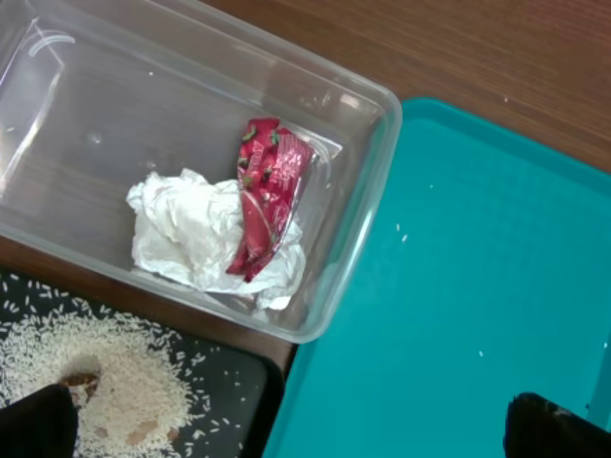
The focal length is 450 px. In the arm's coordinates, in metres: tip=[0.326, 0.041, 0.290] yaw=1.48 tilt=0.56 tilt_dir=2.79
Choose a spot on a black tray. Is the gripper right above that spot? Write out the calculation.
Black tray: pixel (238, 375)
Going straight down, the gripper lands at: (242, 328)
Offset right in the image: about 0.002 m
Offset up in the image: about -0.049 m
Image right, in the arm's axes = (cos(yaw), sin(yaw)) = (cos(1.48), sin(1.48)) = (0.091, 0.996)
Image up, in the arm's axes = (-sin(yaw), cos(yaw)) = (-0.996, 0.091)
Move = offset right * image right + offset up * image up = 0.002 * (0.091, 0.996) + (-0.049) * (-0.996, 0.091) = (0.049, -0.002) m
New position = tip + move = (0.326, 0.041) + (0.049, -0.002) = (0.375, 0.039) m
Length of the move = sqrt(0.049^2 + (-0.002)^2) = 0.049 m
Lined up (within 0.02 m)? 0.049 >= 0.02, so no
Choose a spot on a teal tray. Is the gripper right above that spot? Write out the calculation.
Teal tray: pixel (490, 311)
Going straight down, the gripper lands at: (242, 328)
Offset right in the image: about 0.233 m
Offset up in the image: about 0.006 m
Image right, in the arm's axes = (cos(yaw), sin(yaw)) = (cos(1.48), sin(1.48)) = (0.091, 0.996)
Image up, in the arm's axes = (-sin(yaw), cos(yaw)) = (-0.996, 0.091)
Move = offset right * image right + offset up * image up = 0.233 * (0.091, 0.996) + 0.006 * (-0.996, 0.091) = (0.015, 0.233) m
New position = tip + move = (0.326, 0.041) + (0.015, 0.233) = (0.341, 0.274) m
Length of the move = sqrt(0.015^2 + 0.233^2) = 0.233 m
Lined up (within 0.02 m)? 0.233 >= 0.02, so no
